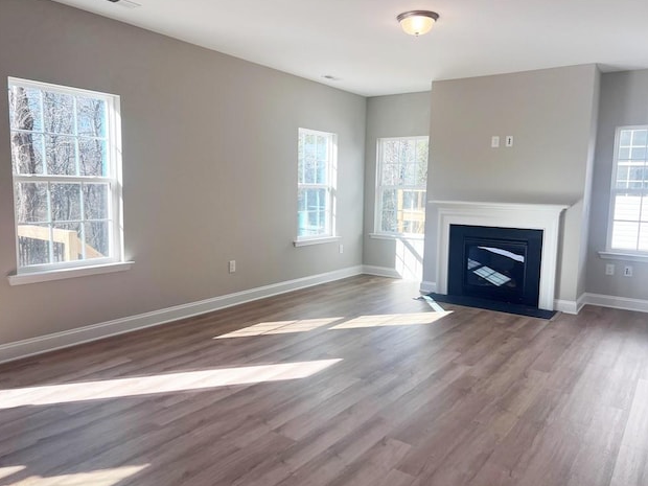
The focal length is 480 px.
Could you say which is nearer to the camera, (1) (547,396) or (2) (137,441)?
(2) (137,441)

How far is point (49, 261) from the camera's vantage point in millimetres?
3683

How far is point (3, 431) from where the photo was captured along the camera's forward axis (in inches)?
97.3

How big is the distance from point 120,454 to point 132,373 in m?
1.04

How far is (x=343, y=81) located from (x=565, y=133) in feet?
8.55

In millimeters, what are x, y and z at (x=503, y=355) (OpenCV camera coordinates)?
(1399, 882, 3746)

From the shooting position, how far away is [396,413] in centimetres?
275

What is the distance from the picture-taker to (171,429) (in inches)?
99.7

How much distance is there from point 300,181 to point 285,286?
1346mm

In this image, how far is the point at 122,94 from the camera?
13.0 feet

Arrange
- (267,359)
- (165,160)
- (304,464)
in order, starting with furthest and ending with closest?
(165,160), (267,359), (304,464)

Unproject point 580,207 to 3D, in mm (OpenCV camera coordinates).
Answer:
(2651, -367, 4957)

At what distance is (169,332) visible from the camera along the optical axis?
4.17 metres

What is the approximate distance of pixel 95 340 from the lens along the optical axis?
12.8ft

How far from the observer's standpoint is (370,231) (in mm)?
7192

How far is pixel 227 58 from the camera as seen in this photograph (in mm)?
4837

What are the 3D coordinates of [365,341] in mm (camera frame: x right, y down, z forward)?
(346, 824, 4030)

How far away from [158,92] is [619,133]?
473 centimetres

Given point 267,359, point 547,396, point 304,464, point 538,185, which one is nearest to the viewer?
point 304,464

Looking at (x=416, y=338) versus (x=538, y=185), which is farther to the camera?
(x=538, y=185)

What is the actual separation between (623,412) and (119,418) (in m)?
2.89

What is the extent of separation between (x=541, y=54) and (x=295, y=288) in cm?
368
